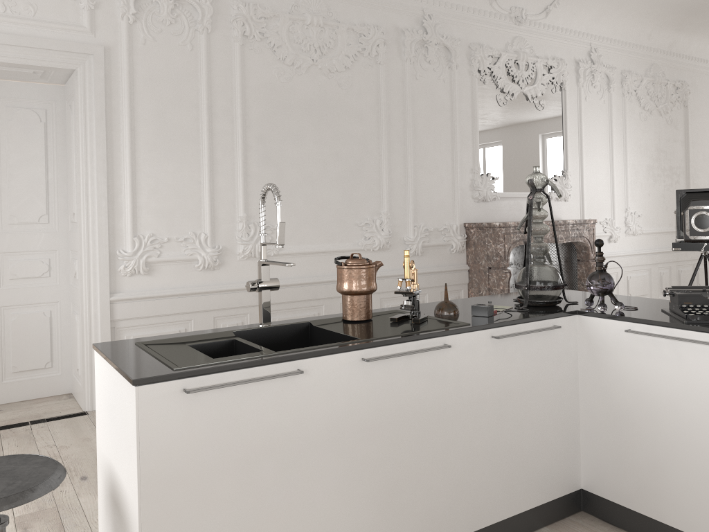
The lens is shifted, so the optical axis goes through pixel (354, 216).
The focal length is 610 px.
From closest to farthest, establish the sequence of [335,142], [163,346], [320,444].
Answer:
1. [320,444]
2. [163,346]
3. [335,142]

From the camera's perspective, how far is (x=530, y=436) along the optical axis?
8.28ft

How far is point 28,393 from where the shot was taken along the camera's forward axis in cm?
463

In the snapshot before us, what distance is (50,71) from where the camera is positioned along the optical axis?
440cm

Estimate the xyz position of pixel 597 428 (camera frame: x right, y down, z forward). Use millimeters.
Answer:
(1040, 903, 2616)

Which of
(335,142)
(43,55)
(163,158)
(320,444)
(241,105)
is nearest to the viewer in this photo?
(320,444)

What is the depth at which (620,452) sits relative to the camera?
2529 millimetres

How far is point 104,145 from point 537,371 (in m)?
3.34

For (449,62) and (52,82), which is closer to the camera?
(52,82)

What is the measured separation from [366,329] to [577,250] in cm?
495

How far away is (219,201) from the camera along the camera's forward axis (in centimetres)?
487

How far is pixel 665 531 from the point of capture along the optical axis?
238 centimetres

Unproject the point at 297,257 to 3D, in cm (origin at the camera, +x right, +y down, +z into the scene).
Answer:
(-49, 35, 524)

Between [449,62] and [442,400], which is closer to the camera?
[442,400]

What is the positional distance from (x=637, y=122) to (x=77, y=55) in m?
6.66

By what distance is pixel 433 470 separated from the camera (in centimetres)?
224

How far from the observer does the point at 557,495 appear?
103 inches

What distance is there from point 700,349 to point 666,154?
681 centimetres

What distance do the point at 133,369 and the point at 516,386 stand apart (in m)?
1.50

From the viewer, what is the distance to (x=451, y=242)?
6137mm

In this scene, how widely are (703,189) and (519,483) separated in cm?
466

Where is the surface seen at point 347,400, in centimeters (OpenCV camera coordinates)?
(-2, 62, 205)

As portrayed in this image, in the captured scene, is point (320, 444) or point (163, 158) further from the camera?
point (163, 158)
